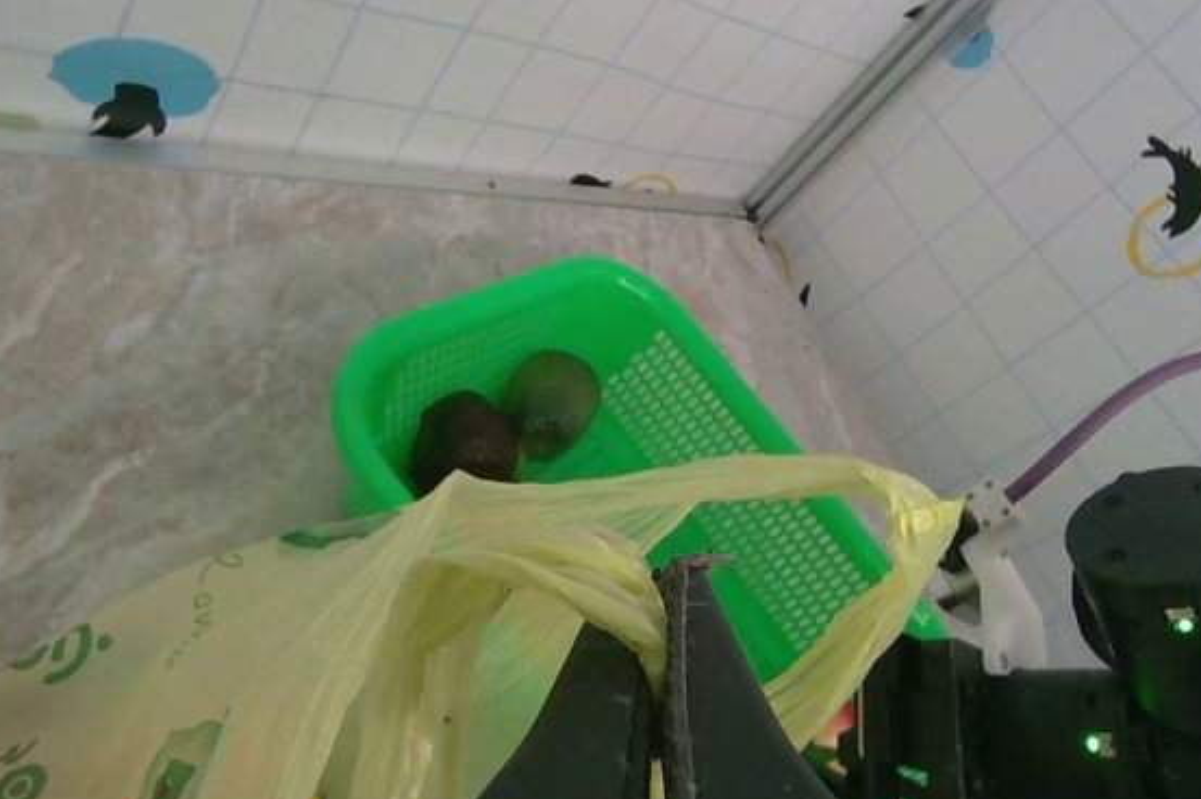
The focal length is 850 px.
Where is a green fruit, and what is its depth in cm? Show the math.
Position in the image: (557, 400)
Endpoints: (534, 355), (574, 447)
Span in the image = sqrt((574 - 534)**2 + (447 - 355)**2) = 100 px
True span ~ 6.2 cm
Distance = focal length * true span / span in the image = 850 * 6.2 / 100 = 52.7 cm
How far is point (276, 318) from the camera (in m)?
0.51
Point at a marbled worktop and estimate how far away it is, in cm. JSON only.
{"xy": [144, 311], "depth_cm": 45.9}
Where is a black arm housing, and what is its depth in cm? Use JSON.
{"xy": [1197, 550], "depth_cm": 23.7}
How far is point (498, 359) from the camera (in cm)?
51.1
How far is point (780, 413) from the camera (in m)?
0.73
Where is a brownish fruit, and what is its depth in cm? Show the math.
Position in the image: (463, 437)
Endpoints: (411, 448), (512, 432)
Span in the image = sqrt((512 - 411)**2 + (448 - 432)**2) = 102 px
True span ~ 5.6 cm
Distance = focal length * true span / span in the image = 850 * 5.6 / 102 = 46.7 cm
